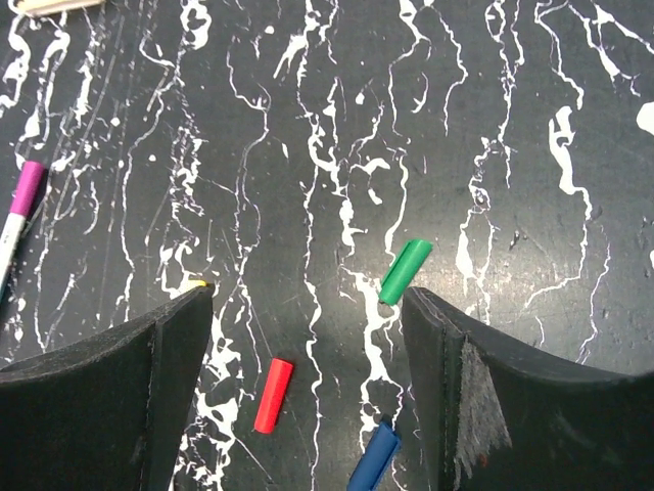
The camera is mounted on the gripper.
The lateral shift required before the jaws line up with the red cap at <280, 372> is 19 millimeters left.
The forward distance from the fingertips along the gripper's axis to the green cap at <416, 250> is 61 millimeters.
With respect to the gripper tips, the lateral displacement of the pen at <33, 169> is 214 millimeters left.
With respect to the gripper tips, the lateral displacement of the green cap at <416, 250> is 59 millimeters right.
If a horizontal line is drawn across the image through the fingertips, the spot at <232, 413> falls below it.
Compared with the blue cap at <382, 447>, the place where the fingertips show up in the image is higher.
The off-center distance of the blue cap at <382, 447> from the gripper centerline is 37 millimeters right.
